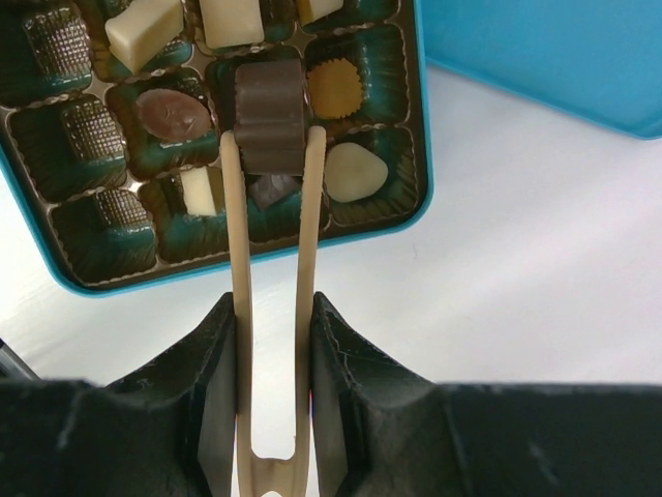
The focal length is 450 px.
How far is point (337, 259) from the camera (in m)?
0.28
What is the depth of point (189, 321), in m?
0.29
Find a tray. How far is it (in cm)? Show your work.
Pixel: (90, 171)
Edges: (177, 37), (177, 275)
Size in pixels = 275 - 37 = 238 px
True size ~ 10.9 cm
Distance from the camera = focal length * true size / size in pixels = 450 * 10.9 / 238 = 20.6 cm
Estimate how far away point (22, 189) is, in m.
0.19
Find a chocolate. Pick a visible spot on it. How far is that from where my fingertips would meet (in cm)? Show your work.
Where the fingertips would meet: at (274, 300), depth ~ 15.0 cm
Chocolate: at (173, 114), depth ~ 20.4 cm
Ahead = object depth - fingertip depth = 20.4 - 15.0 = 5.4 cm
Right of the fingertips ~ -4.7 cm
Down from the fingertips ~ -7.9 cm
Straight-line distance = sqrt(ahead**2 + right**2 + down**2) = sqrt(5.4**2 + (-4.7)**2 + (-7.9)**2) = 10.7 cm
